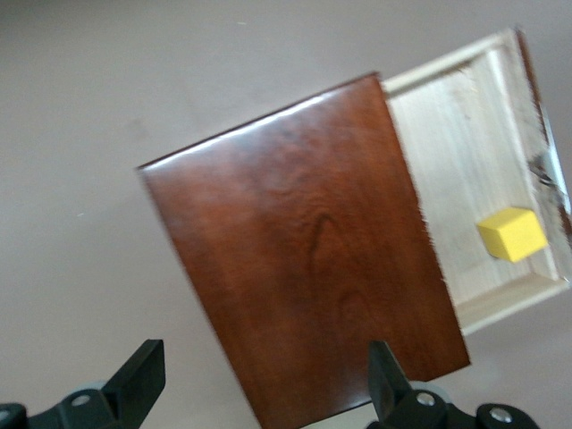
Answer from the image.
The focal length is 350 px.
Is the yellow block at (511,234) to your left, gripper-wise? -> No
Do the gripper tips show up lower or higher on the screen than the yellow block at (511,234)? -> Lower
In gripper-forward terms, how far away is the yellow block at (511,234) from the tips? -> 25.6 cm
